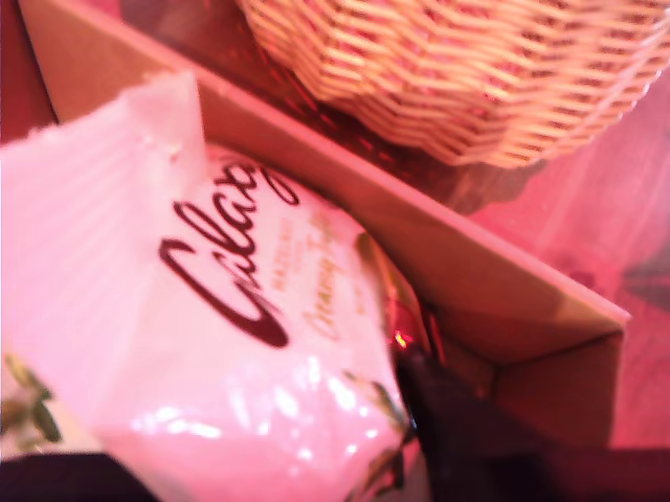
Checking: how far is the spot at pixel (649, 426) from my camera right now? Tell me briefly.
Depth: 8 inches.
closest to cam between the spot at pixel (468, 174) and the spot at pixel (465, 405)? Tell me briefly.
The spot at pixel (465, 405) is in front.
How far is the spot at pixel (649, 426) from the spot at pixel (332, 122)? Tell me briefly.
Around 8 inches, point to point.
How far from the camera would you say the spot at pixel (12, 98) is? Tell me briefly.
That's 6 inches.
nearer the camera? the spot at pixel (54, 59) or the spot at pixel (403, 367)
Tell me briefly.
The closer one is the spot at pixel (403, 367).
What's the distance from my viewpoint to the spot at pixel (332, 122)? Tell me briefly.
Approximately 9 inches.
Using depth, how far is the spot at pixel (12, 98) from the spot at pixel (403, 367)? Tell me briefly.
That's roughly 5 inches.
